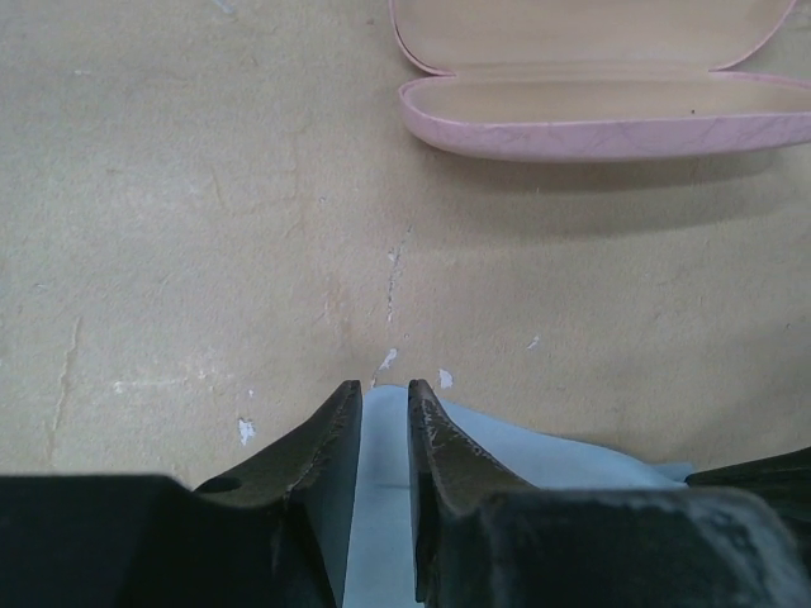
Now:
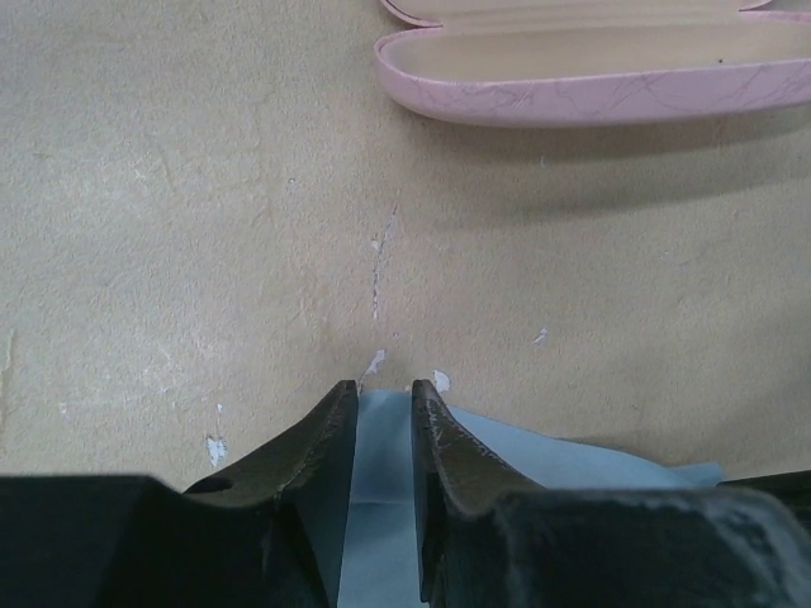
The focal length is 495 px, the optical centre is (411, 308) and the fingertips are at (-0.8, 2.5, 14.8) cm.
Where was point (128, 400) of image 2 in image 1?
[172, 383]
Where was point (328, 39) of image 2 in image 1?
[358, 83]
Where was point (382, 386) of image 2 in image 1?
[394, 380]
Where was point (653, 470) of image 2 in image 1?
[633, 466]
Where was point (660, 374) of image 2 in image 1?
[640, 381]
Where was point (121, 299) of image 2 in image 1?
[171, 295]
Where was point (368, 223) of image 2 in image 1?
[386, 238]
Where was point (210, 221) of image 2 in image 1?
[251, 231]
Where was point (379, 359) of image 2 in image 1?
[391, 356]
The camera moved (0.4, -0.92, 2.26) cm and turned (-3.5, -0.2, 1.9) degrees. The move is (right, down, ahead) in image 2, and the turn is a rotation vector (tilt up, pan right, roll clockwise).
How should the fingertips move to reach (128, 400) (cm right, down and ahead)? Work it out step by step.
Match in image 1: (172, 383)
Lens distortion: small
Without the rotation = (172, 383) rotated by (3.5, 0.2, -1.9) degrees = (178, 360)
Parallax in x = 178 - 128 = 50 px
Pixels from centre = 178 - 411 = -233 px
Depth = (focal length * move right - pixels from centre * move ahead) / parallax = (495 * 0.4 - (-233) * 2.26) / 50 = (198 - (-526.58)) / 50 = 724.58 / 50 = 14.5 cm
Right of the camera = (x - centre x) * depth / focal length = (128 - 411) * 14.5 / 495 = -8.3 cm
Down from the camera = (y - centre y) * depth / focal length = (400 - 308) * 14.5 / 495 = 2.7 cm
From the fingertips = (right, down, depth) - fingertips = (-8.3, 2.7, 14.5) - (-0.8, 2.5, 14.8) = (-7.5, 0.2, -0.3) cm
Between the fingers? no
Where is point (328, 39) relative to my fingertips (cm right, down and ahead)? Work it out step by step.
Match in image 1: (358, 83)
Lens distortion: small
Without the rotation = (358, 83) rotated by (3.5, 0.2, -1.9) degrees = (350, 47)
Parallax in x = 350 - 328 = 22 px
Pixels from centre = 350 - 411 = -61 px
Depth = (focal length * move right - pixels from centre * move ahead) / parallax = (495 * 0.4 - (-61) * 2.26) / 22 = (198 - (-137.86)) / 22 = 335.86 / 22 = 15.3 cm
Right of the camera = (x - centre x) * depth / focal length = (328 - 411) * 15.3 / 495 = -2.6 cm
Down from the camera = (y - centre y) * depth / focal length = (39 - 308) * 15.3 / 495 = -8.3 cm
From the fingertips = (right, down, depth) - fingertips = (-2.6, -8.3, 15.3) - (-0.8, 2.5, 14.8) = (-1.8, -10.8, 0.5) cm
Between the fingers? no
